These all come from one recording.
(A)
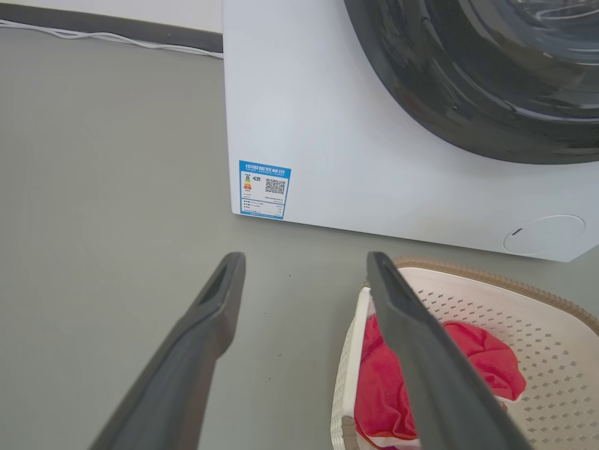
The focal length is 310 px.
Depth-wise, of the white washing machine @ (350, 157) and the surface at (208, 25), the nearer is the white washing machine @ (350, 157).
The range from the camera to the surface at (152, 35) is 798 millimetres.
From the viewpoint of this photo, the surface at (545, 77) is 245 millimetres away.
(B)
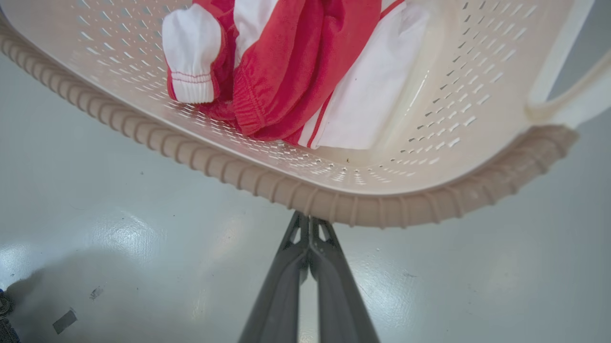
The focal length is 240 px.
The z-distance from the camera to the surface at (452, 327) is 202 millimetres.
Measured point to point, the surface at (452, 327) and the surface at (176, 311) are 284 millimetres apart.
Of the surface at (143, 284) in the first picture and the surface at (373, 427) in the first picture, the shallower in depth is the surface at (373, 427) in the first picture.
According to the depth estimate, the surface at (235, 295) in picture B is 246 millimetres from the camera.
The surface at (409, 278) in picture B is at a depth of 209 millimetres.
